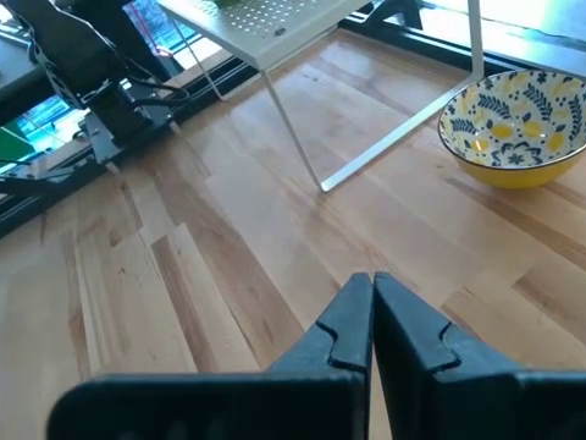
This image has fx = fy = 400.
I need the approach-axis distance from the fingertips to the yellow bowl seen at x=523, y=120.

26.5 centimeters

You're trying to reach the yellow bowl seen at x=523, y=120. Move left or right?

right

